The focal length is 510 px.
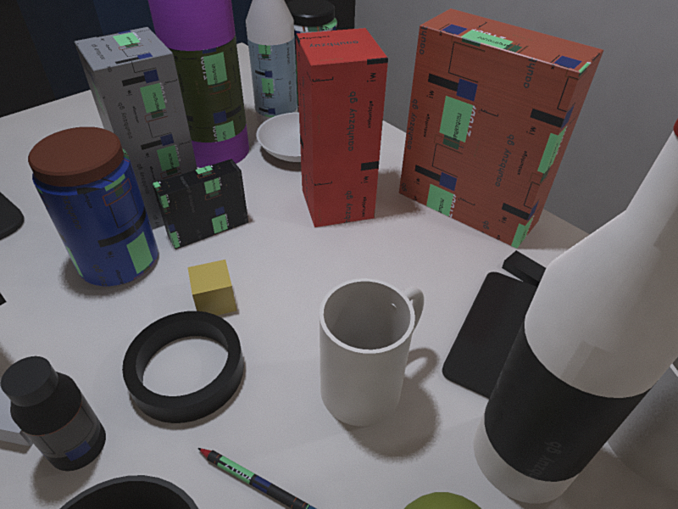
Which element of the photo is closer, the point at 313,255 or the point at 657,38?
the point at 313,255

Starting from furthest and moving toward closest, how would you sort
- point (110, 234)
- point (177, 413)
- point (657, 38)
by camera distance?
1. point (657, 38)
2. point (110, 234)
3. point (177, 413)

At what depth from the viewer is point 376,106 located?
498 millimetres

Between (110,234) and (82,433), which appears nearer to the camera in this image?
(82,433)

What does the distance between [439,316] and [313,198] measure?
0.183m

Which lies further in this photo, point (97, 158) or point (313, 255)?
point (313, 255)

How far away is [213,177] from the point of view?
528 millimetres

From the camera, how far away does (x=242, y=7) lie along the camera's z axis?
52.28 inches

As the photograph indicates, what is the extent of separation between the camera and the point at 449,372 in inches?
17.48

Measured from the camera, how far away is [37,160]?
1.415 feet

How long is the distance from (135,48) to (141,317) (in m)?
0.252

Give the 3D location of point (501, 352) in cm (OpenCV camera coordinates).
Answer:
(14.6, 8.8, 46.0)

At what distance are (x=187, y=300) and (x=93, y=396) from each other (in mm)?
120

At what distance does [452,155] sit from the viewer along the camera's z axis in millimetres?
553

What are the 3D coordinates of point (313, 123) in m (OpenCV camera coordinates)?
(-0.025, -0.126, 0.493)

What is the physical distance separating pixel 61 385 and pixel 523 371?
0.988 ft

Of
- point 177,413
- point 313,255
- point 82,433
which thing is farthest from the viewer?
point 313,255

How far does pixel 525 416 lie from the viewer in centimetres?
31.6

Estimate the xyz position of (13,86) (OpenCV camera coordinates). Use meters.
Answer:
(-1.373, -0.709, 2.160)

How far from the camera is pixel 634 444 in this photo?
382 millimetres

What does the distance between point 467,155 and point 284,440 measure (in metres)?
0.337

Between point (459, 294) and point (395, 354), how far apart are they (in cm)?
18.6

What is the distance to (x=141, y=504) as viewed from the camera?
0.946ft
